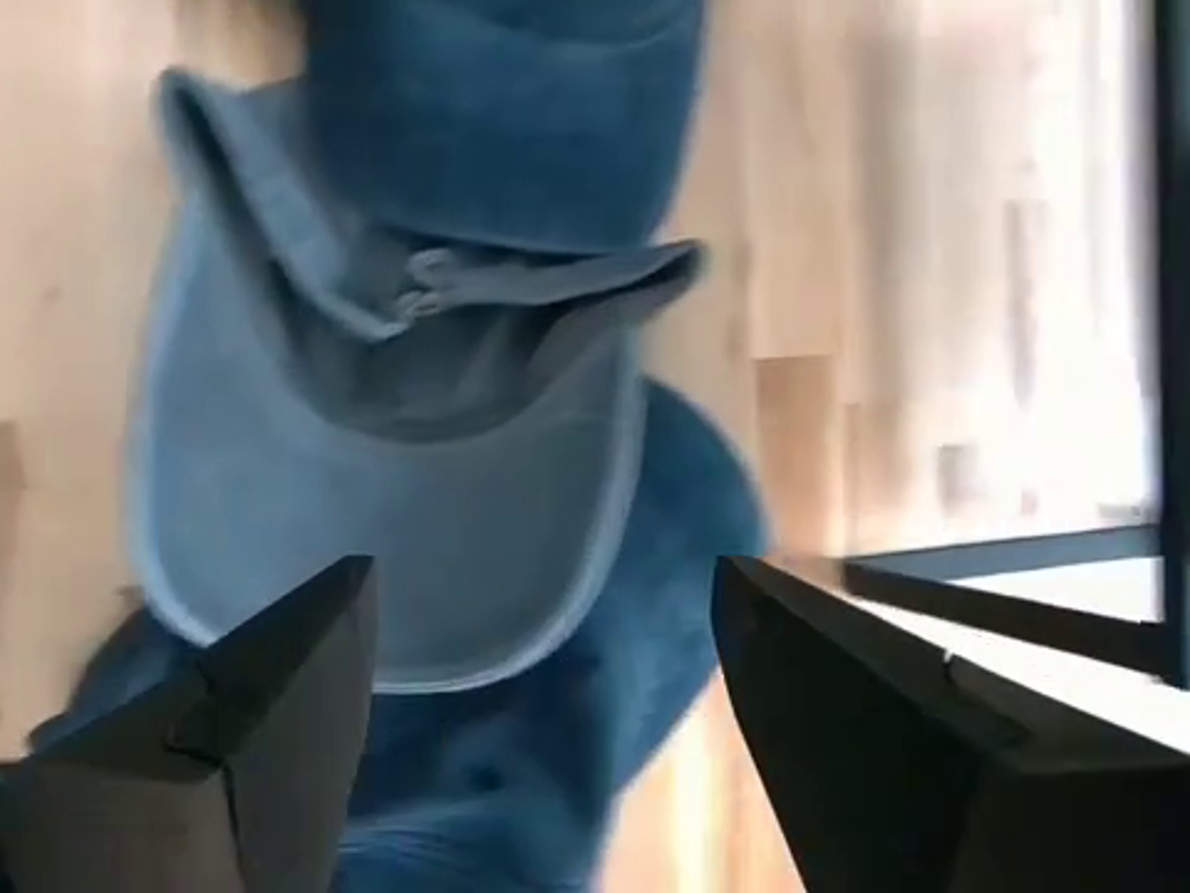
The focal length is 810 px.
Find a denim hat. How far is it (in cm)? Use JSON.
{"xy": [502, 107], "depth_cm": 28.3}
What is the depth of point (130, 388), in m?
0.297
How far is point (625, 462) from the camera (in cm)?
25.8
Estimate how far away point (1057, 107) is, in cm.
37.9
